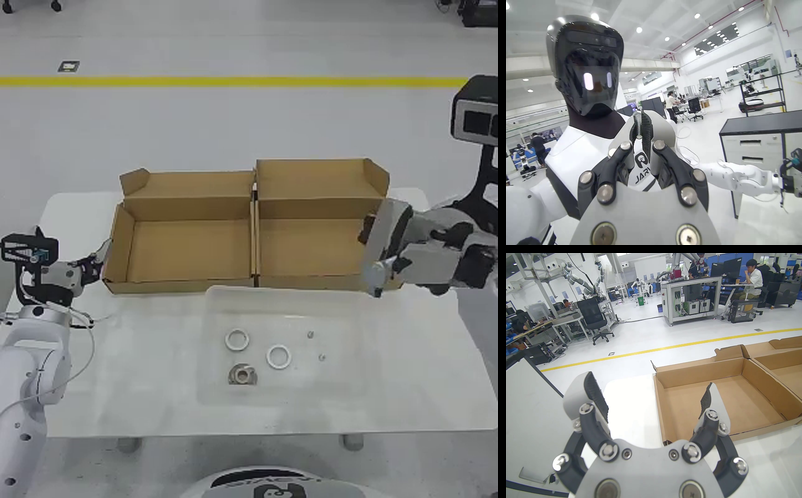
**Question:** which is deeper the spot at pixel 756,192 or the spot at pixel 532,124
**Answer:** the spot at pixel 532,124

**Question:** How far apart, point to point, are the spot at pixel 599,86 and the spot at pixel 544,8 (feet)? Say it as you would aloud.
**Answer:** thirteen feet

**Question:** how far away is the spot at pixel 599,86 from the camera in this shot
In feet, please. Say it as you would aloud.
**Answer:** one foot

